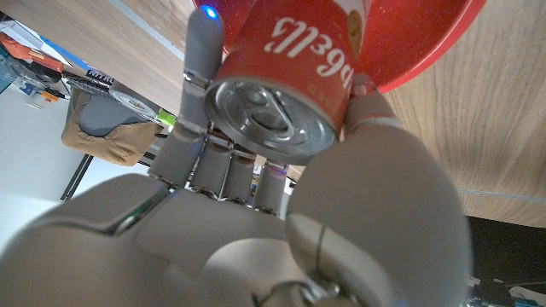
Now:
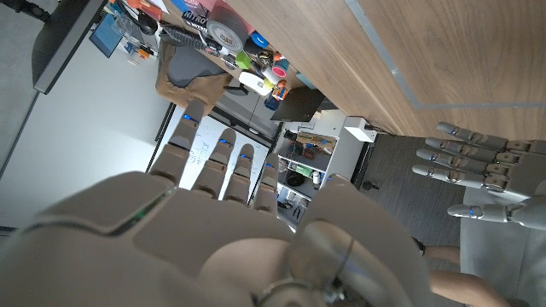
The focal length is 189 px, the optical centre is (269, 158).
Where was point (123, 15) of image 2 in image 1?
[11, 60]
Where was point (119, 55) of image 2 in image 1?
[14, 97]
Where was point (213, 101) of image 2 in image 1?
[143, 150]
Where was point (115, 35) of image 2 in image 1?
[0, 79]
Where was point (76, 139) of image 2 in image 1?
out of view
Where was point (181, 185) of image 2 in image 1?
hidden
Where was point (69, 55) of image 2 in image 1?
out of view
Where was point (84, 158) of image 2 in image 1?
out of view
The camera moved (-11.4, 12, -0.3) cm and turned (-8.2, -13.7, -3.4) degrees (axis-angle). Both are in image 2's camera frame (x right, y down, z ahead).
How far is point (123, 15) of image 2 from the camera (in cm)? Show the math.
Match in image 1: (11, 60)
Lens distortion: small, but non-square pixels can throw off triangulation
Depth by eye ≈ 107.7 cm
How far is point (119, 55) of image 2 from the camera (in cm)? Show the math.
Match in image 1: (14, 97)
Lens distortion: small, but non-square pixels can throw off triangulation
Depth by eye ≈ 176.3 cm
